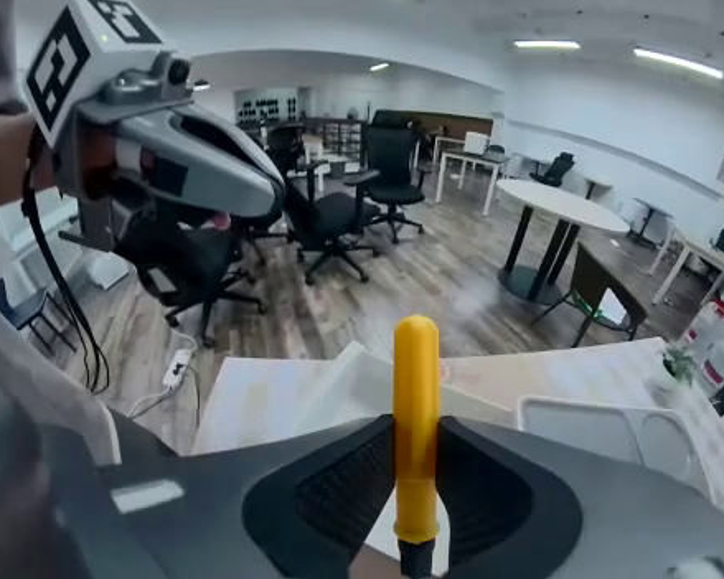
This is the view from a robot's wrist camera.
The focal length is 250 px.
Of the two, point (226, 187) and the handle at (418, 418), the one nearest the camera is the handle at (418, 418).
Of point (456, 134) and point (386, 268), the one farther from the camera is point (456, 134).
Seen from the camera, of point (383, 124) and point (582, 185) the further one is point (582, 185).
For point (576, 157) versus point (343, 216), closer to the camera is point (343, 216).
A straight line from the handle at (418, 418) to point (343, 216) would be 1.65 m long.
